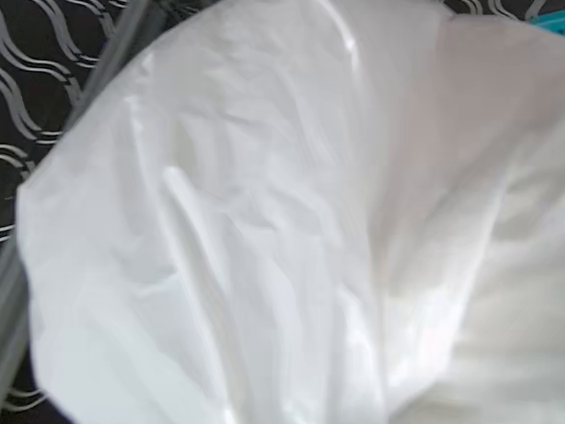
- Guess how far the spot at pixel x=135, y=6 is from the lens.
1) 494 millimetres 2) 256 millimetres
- 1
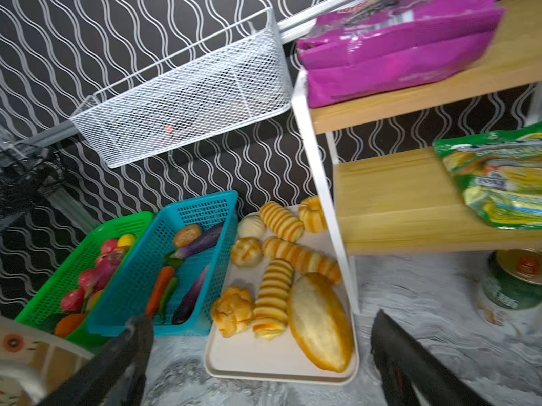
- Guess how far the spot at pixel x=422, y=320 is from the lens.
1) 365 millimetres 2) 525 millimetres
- 1
